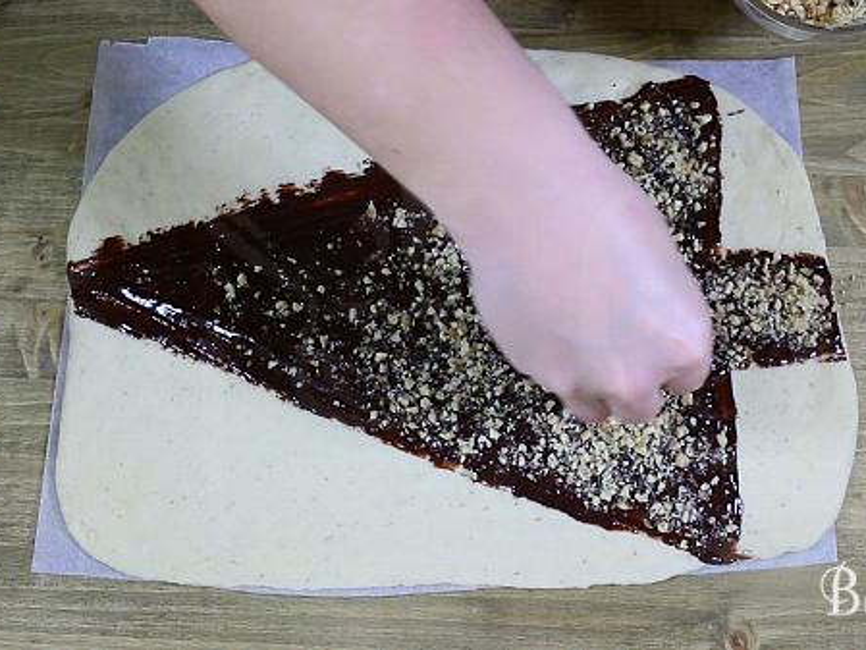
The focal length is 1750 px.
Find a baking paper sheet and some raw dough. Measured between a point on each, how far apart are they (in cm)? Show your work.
Baking paper sheet: at (199, 60), depth ≈ 96.0 cm
Raw dough: at (334, 481), depth ≈ 89.7 cm
Offset across the image ≈ 23.9 cm
Depth offset = 96.0 − 89.7 = 6.3 cm
Total distance = √(offset across the image² + depth offset²) = √(23.9² + 6.3²) = 24.7 cm
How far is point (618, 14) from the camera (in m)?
0.986
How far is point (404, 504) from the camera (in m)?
0.896
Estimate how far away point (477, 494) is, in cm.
89.9
